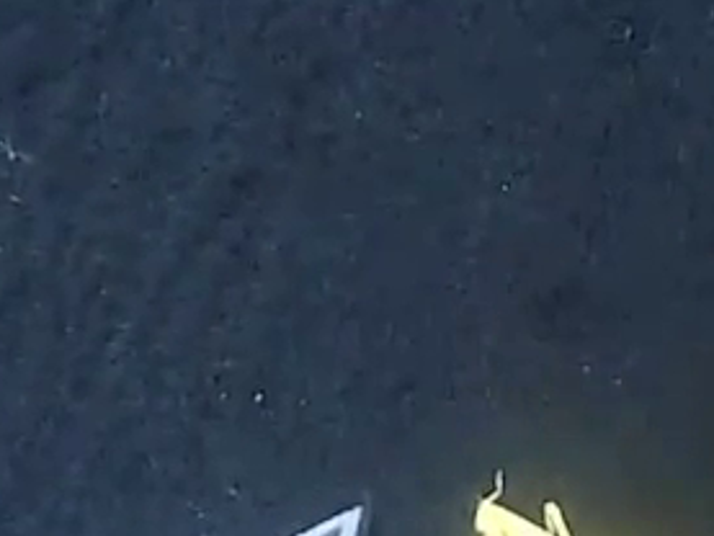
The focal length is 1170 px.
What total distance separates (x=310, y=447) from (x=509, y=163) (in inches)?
2.01

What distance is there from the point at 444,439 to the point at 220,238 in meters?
0.042

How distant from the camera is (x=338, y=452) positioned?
15.8 cm

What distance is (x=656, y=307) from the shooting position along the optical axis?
16.5 centimetres

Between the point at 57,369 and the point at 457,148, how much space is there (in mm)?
64

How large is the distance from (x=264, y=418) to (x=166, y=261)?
2.6 cm

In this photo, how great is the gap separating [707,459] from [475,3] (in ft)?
0.255

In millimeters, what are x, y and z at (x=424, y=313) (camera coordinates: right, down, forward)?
(9, 6, 165)

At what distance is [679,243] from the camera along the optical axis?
169mm

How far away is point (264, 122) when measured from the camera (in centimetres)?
17.6

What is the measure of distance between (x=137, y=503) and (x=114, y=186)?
0.148 feet

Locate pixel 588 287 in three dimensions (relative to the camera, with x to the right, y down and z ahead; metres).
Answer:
(0.033, 0.003, 0.166)

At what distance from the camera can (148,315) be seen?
16.5cm

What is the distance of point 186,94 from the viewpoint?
0.177 meters

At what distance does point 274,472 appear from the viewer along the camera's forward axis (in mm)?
158

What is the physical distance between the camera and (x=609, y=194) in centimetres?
17.2

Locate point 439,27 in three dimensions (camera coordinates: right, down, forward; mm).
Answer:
(13, -36, 181)

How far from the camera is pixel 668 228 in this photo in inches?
6.67
